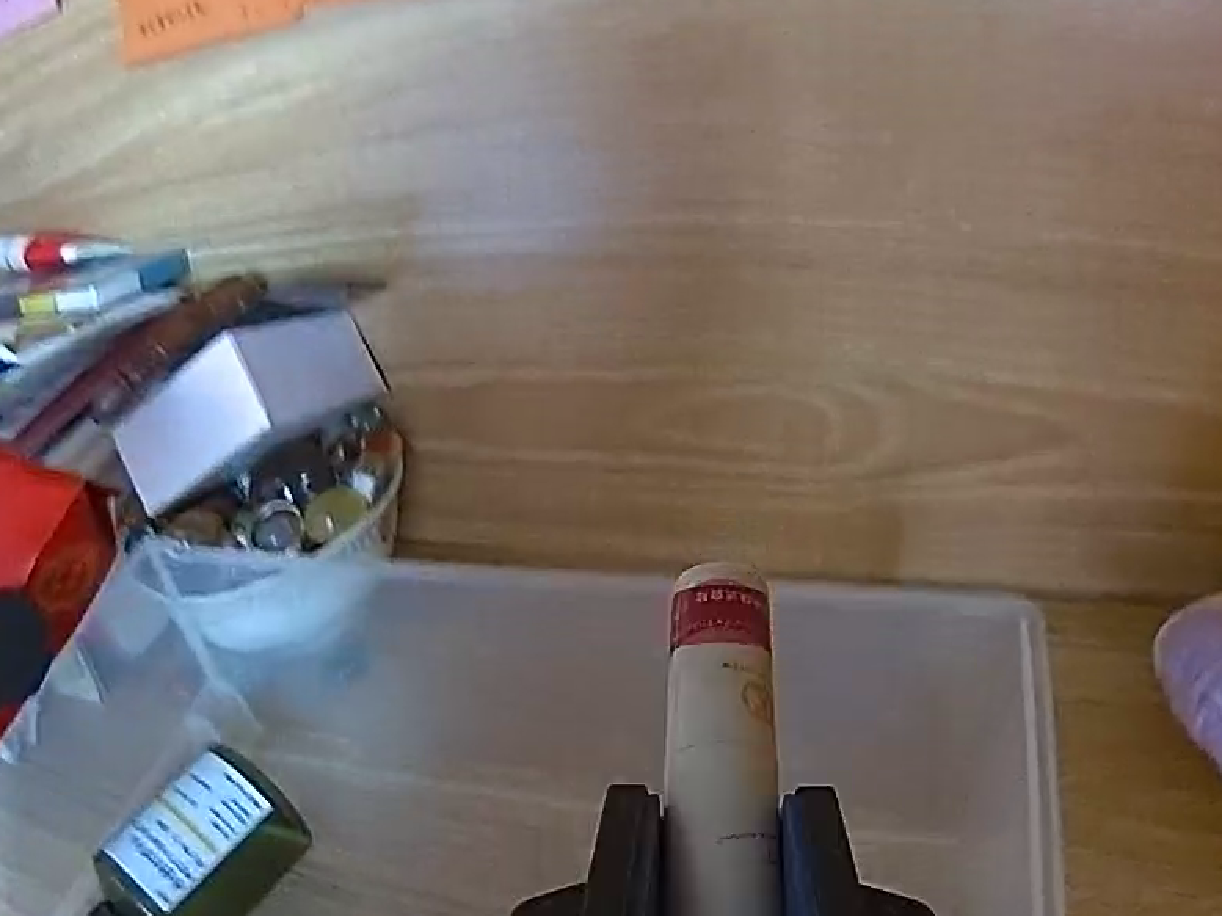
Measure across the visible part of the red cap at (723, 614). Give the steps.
Actual span: about 1.4 cm
Edge pixels: (670, 614), (769, 614)
Span in pixels = 769 - 670 = 99 px
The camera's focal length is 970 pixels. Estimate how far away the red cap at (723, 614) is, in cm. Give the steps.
Depth = focal length * actual span / span in pixels = 970 * 1.4 / 99 = 13.7 cm
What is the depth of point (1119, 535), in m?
0.310
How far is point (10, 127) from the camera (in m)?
0.308
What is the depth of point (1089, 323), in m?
0.270
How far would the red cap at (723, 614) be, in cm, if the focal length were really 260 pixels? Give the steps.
Depth = focal length * actual span / span in pixels = 260 * 1.4 / 99 = 3.7 cm
